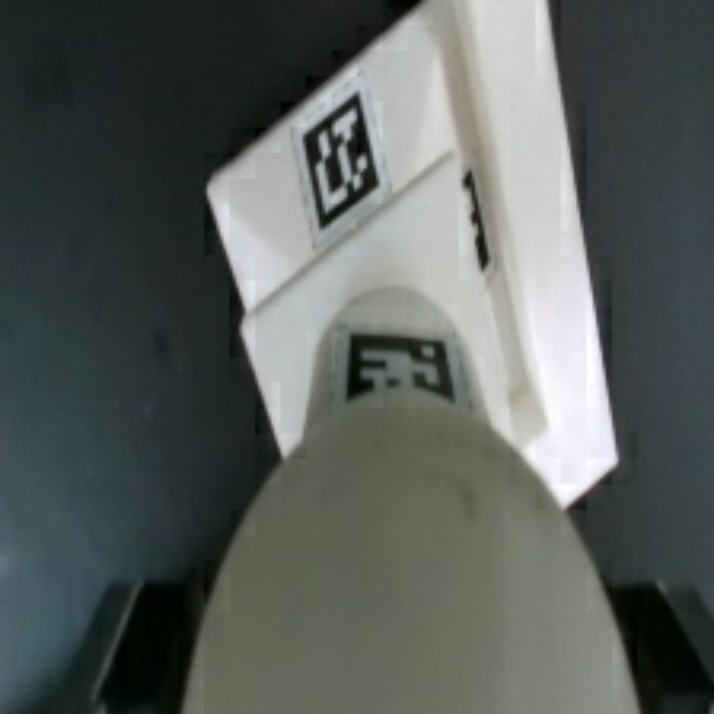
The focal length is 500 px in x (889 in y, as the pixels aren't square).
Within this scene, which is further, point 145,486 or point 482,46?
point 145,486

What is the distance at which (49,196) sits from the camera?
0.171 metres

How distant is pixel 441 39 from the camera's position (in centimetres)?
15.7

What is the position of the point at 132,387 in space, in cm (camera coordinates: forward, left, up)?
(18.7, 8.5, -0.7)

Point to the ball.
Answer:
[400, 543]

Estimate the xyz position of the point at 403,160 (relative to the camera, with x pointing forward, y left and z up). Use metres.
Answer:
(0.154, -0.013, 0.033)

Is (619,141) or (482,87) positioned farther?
(619,141)

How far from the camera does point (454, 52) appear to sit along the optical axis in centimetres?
15.9

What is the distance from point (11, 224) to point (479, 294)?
15.8 centimetres

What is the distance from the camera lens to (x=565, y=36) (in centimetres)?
17.2

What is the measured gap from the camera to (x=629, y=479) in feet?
0.686

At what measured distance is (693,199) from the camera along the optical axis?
0.187 m

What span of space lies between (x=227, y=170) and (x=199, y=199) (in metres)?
0.017

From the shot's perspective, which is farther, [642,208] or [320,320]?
[642,208]

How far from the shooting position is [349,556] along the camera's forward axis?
0.061m

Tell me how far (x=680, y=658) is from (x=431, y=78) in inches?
4.33

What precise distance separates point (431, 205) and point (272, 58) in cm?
7.7

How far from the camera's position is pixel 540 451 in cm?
17.3
